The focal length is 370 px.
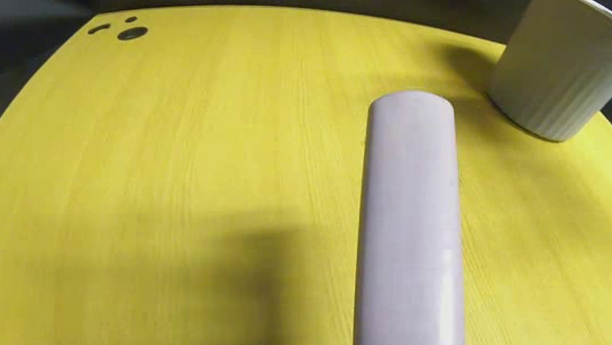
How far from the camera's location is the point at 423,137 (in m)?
0.133

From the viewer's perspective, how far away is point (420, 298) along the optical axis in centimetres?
10.0

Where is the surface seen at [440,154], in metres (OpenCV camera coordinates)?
(0.050, -0.008, 0.128)

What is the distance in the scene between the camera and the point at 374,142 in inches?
5.42

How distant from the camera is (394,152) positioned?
13.2cm

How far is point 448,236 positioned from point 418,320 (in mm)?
34

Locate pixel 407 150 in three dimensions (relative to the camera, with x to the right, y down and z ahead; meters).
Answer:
(0.038, -0.010, 0.131)

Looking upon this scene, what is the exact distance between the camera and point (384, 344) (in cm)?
9.4

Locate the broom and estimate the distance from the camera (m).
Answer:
[409, 250], 0.110 m

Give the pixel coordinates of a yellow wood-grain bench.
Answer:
(157,205)

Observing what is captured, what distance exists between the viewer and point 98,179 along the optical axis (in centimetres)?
29.4

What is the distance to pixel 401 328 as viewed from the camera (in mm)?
96

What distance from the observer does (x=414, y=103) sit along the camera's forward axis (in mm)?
143
